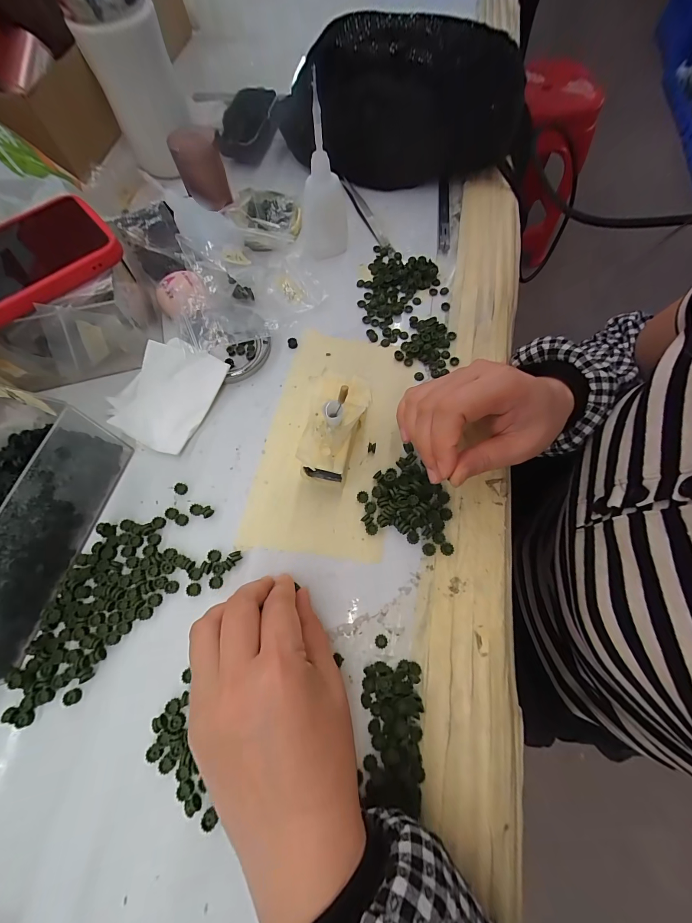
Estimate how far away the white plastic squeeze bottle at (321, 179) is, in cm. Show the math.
Endpoints: (314, 67), (313, 257)
Actual span ≈ 17.0 cm
Apparent span = √((314 - 313)² + (257 - 67)²) = 190 px
Focal length ≈ 330 px
Depth = focal length · actual span / apparent span = 330 · 17.0 / 190 = 29.5 cm
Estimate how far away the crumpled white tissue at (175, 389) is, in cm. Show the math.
Endpoints: (195, 348), (135, 441)
Actual span ≈ 9.2 cm
Apparent span = √((195 - 135)² + (441 - 348)²) = 111 px
Depth = focal length · actual span / apparent span = 330 · 9.2 / 111 = 27.4 cm
